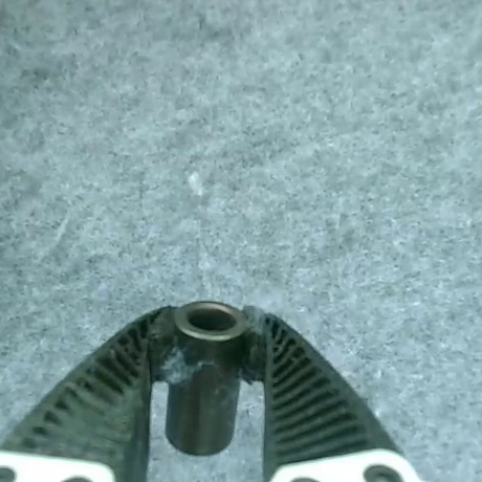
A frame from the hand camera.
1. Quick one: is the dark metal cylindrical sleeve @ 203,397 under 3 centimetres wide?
yes
